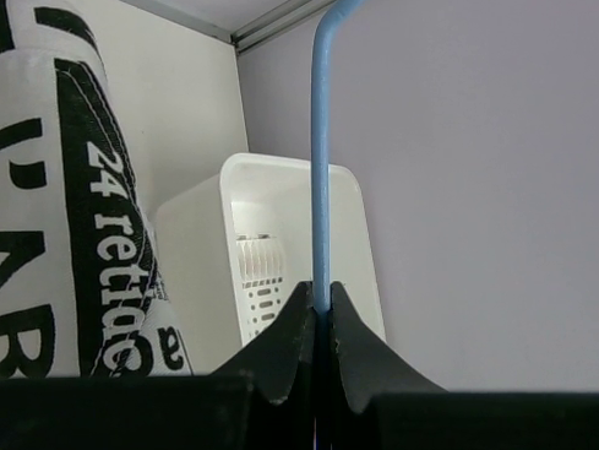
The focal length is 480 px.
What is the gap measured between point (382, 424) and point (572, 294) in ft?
2.004

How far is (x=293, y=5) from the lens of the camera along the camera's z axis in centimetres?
76.0

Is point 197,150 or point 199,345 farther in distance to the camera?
point 197,150

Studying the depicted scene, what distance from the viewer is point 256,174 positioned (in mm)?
584

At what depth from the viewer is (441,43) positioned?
0.642 m

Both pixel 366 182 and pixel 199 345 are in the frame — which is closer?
pixel 199 345

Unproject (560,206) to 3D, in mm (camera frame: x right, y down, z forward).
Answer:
(311, -22, 556)

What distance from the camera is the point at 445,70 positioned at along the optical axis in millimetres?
639

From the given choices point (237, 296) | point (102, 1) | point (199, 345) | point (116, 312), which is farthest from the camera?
point (102, 1)

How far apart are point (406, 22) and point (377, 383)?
685 mm

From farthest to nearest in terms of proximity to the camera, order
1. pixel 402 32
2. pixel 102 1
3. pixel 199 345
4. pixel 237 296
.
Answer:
pixel 402 32 → pixel 102 1 → pixel 199 345 → pixel 237 296

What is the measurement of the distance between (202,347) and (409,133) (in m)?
0.399

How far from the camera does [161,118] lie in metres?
0.656

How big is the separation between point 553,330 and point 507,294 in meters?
0.066

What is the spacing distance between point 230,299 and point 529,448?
0.464 metres

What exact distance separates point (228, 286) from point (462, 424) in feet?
1.516

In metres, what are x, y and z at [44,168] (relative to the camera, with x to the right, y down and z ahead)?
(-0.080, -0.018, 0.153)

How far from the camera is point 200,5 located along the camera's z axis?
28.90 inches

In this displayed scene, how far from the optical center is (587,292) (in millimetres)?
540

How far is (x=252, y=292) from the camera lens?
0.697 meters

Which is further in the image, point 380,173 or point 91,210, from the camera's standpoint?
point 380,173

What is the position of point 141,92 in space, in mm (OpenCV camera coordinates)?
(-209, -175, 641)

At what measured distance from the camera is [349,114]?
2.396 feet
